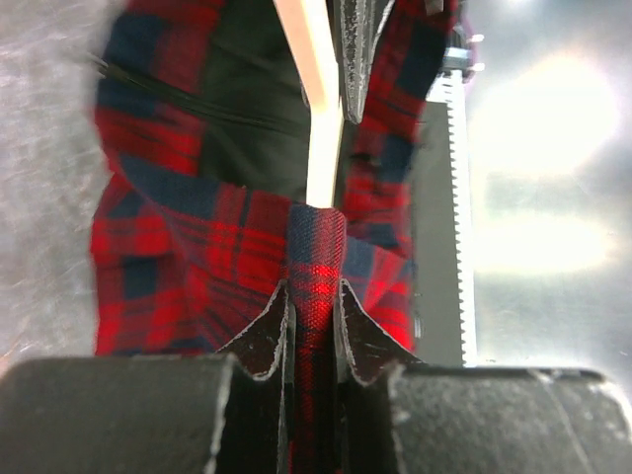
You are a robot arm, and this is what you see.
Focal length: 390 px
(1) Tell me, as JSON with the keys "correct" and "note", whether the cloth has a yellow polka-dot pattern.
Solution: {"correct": false, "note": "The cloth has a plaid pattern in red and dark colours, not yellow polka dots."}
(2) Point (88, 294): less than 50 cm from camera? (Y/N)
Solution: Y
(3) Relative to the camera, is point (380, 189) farther off than point (541, 47)? (Y/N)
Solution: N
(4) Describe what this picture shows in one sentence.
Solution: A close-up view from a gripper shows its dark jaws closed on a red, navy and black plaid cloth, with a speckled grey surface on the left and a shiny, blurred surface on the right.
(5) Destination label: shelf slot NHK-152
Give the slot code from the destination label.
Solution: NHK-152
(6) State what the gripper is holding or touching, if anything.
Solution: A fold of plaid cloth
(7) The red plaid shirt located at (197, 247) is how far from point (374, 323) in centimeters? Answer in a sentence.
Solution: The distance separating point (374, 323) and the red plaid shirt located at (197, 247) is roughly 8.6 cm.
